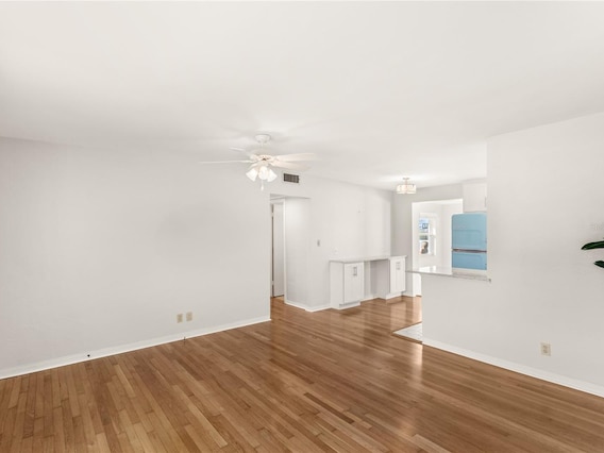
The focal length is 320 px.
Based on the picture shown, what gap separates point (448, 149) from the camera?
423 centimetres

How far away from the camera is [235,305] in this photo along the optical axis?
506 cm

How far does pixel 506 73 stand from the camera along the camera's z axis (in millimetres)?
2270

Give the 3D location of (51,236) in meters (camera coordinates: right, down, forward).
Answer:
(-2.91, 0.12, 3.61)

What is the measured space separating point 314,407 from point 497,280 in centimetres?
254

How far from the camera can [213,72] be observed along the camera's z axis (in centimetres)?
216

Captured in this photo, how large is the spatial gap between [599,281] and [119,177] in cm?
535

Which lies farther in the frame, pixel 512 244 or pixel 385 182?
pixel 385 182

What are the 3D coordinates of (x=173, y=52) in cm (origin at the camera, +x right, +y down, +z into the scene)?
(-77, -105, 190)

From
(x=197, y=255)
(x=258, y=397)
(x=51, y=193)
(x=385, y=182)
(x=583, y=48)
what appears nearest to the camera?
(x=583, y=48)

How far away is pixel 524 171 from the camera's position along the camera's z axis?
142 inches

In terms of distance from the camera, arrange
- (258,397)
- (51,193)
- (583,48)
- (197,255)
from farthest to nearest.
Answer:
(197,255) > (51,193) > (258,397) > (583,48)

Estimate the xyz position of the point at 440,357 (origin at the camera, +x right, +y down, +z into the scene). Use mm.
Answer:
(1666, 1585, 3963)

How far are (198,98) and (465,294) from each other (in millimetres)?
3728

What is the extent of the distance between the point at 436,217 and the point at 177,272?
651cm

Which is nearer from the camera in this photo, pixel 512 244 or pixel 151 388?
pixel 151 388

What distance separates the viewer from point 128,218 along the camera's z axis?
411 cm

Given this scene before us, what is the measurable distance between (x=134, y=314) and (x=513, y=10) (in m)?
4.67

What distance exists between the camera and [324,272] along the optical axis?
6.44m

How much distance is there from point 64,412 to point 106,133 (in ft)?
8.86

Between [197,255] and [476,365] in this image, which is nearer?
[476,365]

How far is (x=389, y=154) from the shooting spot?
14.7 feet

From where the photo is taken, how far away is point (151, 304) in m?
4.27
